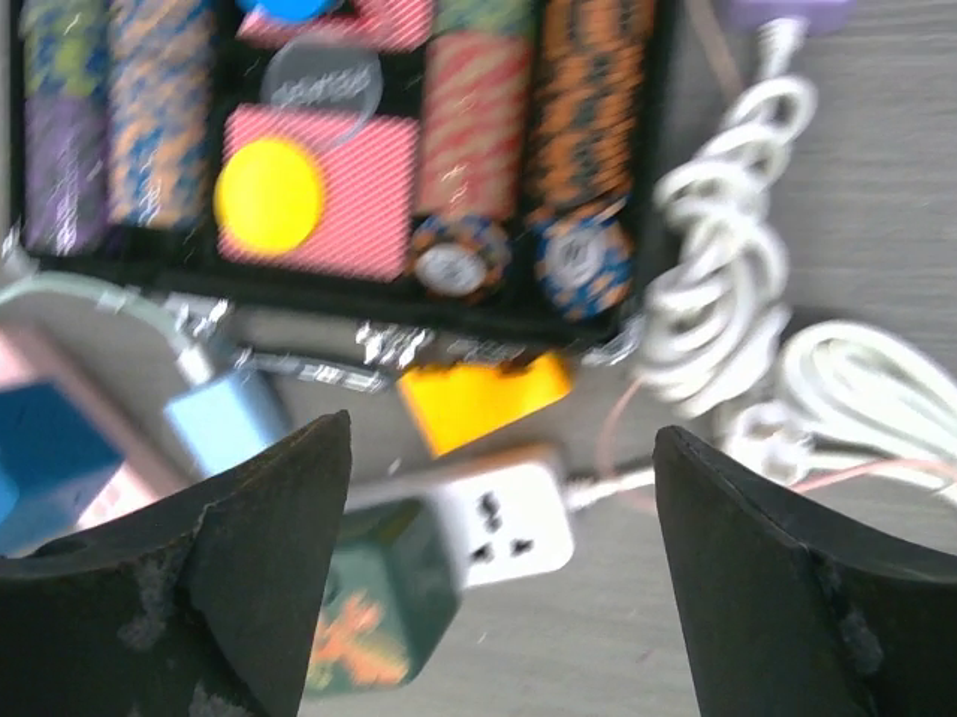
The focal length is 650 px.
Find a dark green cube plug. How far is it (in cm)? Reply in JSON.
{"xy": [389, 608], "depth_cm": 23.0}
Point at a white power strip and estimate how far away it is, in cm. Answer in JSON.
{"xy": [494, 496], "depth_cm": 28.2}
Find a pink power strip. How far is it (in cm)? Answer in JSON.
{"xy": [9, 357], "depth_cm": 32.5}
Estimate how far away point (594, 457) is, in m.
0.301
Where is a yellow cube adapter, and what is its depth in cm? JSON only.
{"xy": [468, 399], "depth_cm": 27.6}
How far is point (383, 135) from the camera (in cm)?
27.8
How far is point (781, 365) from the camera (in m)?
0.247
